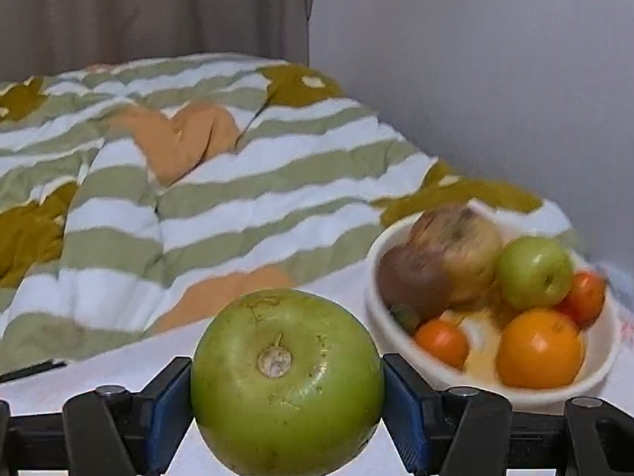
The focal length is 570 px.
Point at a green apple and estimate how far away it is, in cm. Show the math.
Position in the image: (284, 374)
Edge pixels: (190, 386), (383, 386)
Span in pixels = 383 - 190 = 193 px
Actual span ≈ 4.6 cm
Distance from the camera = focal length × actual span / span in pixels = 570 × 4.6 / 193 = 13.6 cm
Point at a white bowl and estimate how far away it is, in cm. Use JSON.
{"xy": [602, 336], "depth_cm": 36.6}
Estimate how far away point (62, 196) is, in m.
0.766
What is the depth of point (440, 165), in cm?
87.1
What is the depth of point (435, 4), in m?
1.036
